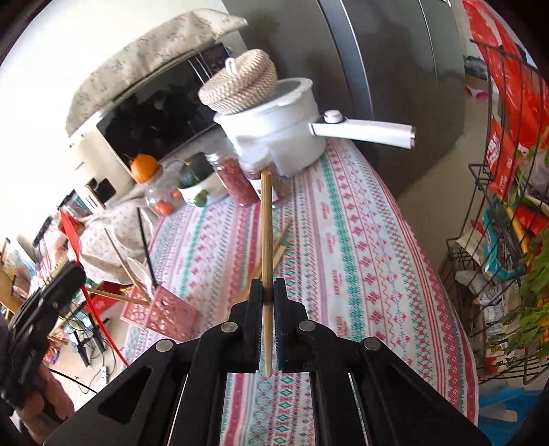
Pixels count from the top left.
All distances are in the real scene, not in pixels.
- Distance (the spot at <315, 354>, the spot at <398, 320>): 8.5 inches
- depth reading for the spot at <321, 277>: 11.7 inches
- depth to the spot at <398, 320>: 8.2 inches
